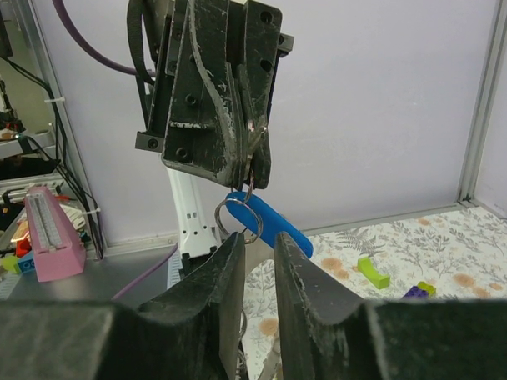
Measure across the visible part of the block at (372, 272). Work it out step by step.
Real span: about 8.1 cm
Edges: (358, 259), (387, 286)
Apparent span = sqrt((387 - 358)^2 + (286 - 259)^2) = 40 px
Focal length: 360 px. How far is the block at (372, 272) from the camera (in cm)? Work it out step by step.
Depth = focal length * real span / apparent span = 360 * 8.1 / 40 = 72.9 cm
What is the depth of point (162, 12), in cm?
26.5
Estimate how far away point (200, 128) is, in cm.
19.8
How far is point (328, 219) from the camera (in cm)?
101.6
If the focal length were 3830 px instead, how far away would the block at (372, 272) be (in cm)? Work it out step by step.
Depth = focal length * real span / apparent span = 3830 * 8.1 / 40 = 775.6 cm
